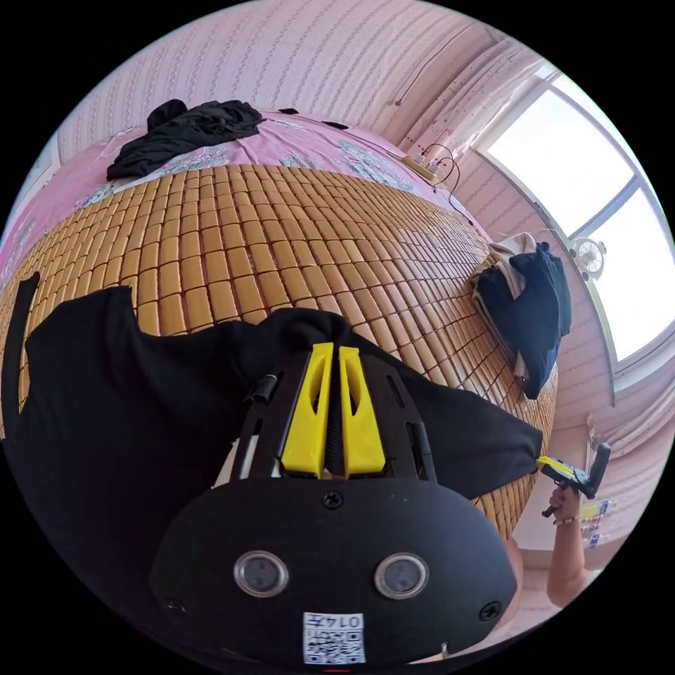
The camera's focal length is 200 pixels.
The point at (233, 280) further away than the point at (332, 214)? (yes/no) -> no
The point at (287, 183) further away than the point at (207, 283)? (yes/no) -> yes
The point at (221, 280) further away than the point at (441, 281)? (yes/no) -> no
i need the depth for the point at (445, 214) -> 0.592 m
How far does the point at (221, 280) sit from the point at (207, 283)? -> 0.014 m
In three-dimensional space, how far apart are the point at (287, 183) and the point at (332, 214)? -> 0.122 m
